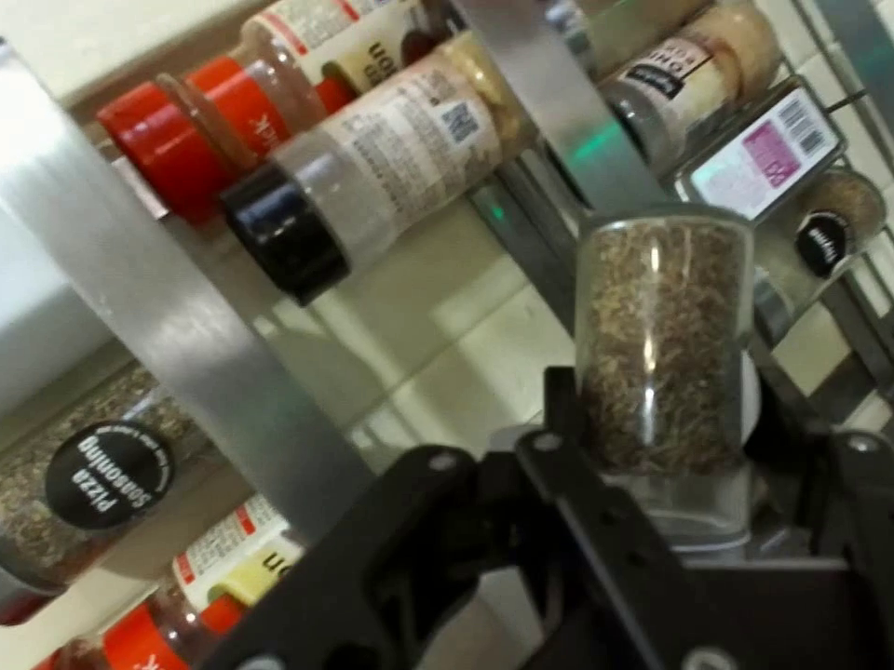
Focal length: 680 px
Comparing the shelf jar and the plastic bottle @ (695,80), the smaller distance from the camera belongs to the shelf jar.
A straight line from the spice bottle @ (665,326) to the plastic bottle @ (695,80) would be 16.7 cm long.
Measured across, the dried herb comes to 3.7 cm.
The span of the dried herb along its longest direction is 5.6 cm.
